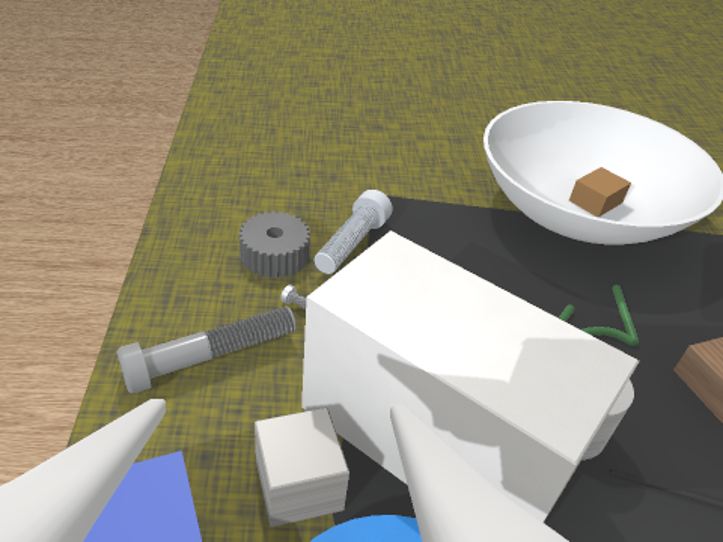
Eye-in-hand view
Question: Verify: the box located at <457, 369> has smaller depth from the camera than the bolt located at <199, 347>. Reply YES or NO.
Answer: YES

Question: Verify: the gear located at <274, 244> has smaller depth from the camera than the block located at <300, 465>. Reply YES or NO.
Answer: NO

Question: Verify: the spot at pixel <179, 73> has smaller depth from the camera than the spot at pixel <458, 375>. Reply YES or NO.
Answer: NO

